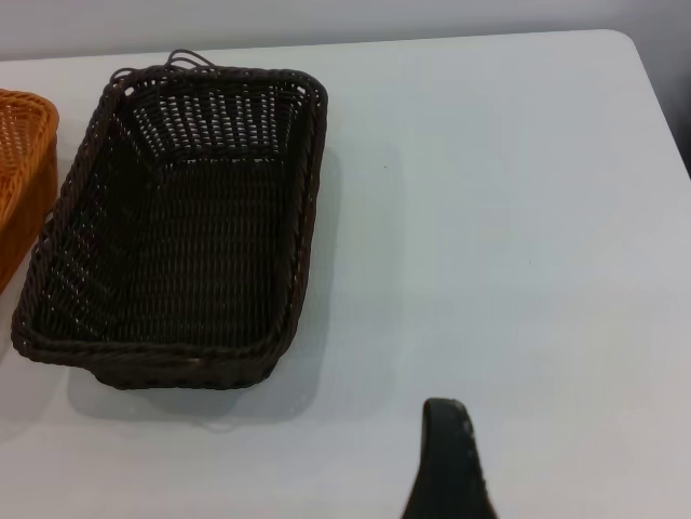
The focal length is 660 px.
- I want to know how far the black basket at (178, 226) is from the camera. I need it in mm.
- 611 mm.
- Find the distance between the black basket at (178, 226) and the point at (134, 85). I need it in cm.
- 13.7 cm.
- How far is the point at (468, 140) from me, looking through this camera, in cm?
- 65.0 cm.
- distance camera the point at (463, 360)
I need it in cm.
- 52.6 cm.
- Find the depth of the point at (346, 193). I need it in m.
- 0.622 m.
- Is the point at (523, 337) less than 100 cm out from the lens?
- Yes.
